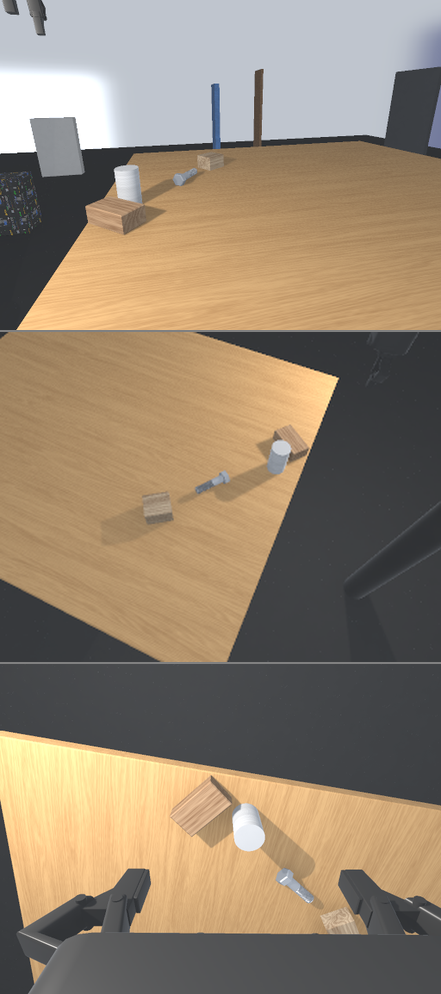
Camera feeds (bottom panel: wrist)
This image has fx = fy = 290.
Tell me: the block at column 201, row 806 or the spot at column 266, row 680, which is nearer the camera? Use a full sentence. For the block at column 201, row 806 versus the spot at column 266, row 680, closer to the camera is the block at column 201, row 806.
How far does the camera sit from the bolt at column 294, row 884? Use a full sentence. In this image, the depth of the bolt at column 294, row 884 is roughly 46 cm.
What's the range from the camera to the cylinder at column 247, row 827? Use a full sentence. The range from the camera to the cylinder at column 247, row 827 is 36 cm.
Estimate the distance from the camera to the spot at column 15, row 847. Use a full sentence. The depth of the spot at column 15, row 847 is 45 cm.
Of the spot at column 32, row 707 and the spot at column 12, row 796, which lies nearer to the camera? Use a full sentence. Of the two, the spot at column 32, row 707 and the spot at column 12, row 796, the one nearest the camera is the spot at column 12, row 796.
